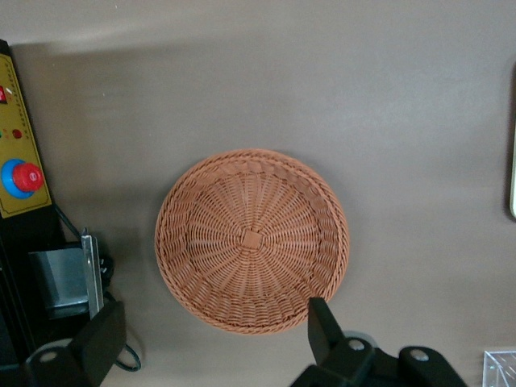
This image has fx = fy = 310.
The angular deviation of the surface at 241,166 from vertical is 30°.
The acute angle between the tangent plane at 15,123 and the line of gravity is 1°.
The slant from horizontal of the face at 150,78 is 0°.
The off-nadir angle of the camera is 10°.
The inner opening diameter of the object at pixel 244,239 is 27.3 cm.
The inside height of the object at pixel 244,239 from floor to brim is 4.7 cm.
